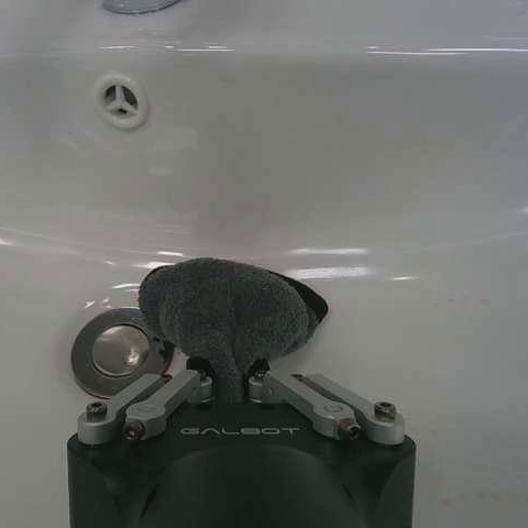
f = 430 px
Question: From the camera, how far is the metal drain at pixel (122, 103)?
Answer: 22.0 cm

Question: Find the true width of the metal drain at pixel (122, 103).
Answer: 2.9 cm

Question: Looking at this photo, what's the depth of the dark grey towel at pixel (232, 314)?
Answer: 17.5 cm

